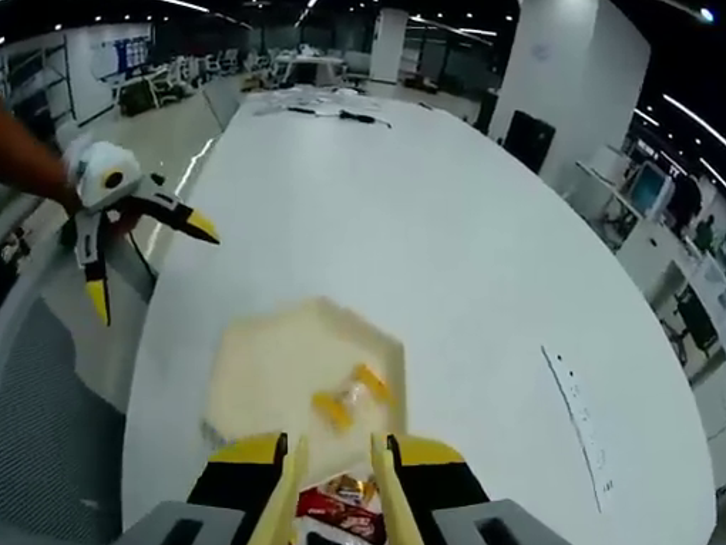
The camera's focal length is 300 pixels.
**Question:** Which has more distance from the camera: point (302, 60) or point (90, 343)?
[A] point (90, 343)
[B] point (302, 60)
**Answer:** [B] point (302, 60)

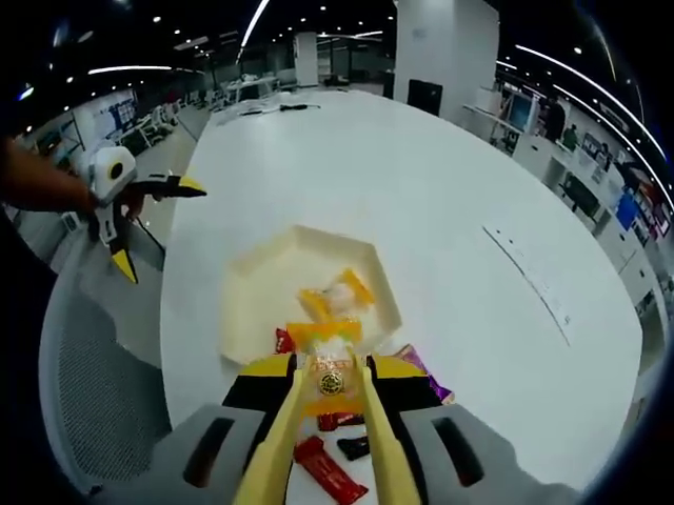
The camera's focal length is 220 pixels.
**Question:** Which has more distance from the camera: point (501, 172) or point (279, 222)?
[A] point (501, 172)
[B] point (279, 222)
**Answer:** [A] point (501, 172)

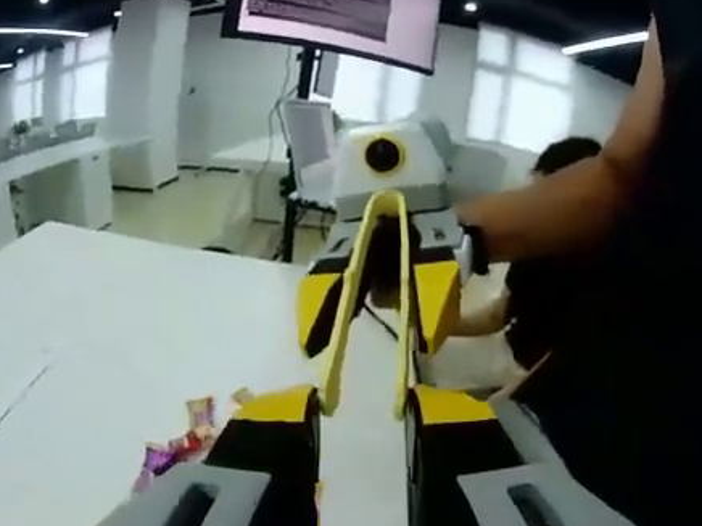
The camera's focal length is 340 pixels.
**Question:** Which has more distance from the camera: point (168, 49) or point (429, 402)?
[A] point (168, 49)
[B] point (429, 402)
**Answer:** [A] point (168, 49)

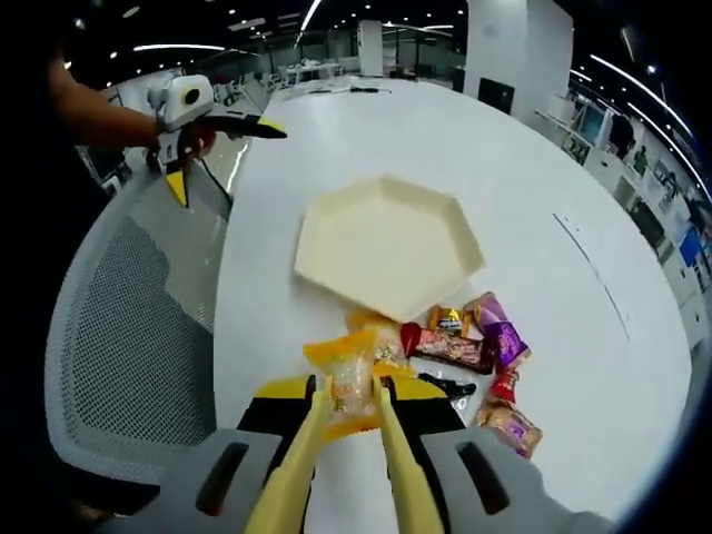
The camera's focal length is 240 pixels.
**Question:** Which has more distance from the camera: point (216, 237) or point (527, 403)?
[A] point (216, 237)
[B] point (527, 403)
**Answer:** [A] point (216, 237)

